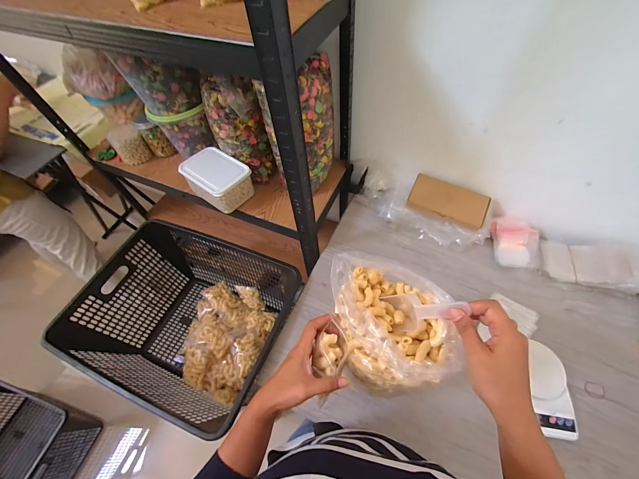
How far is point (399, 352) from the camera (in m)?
0.354
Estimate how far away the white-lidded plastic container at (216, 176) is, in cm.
79.3
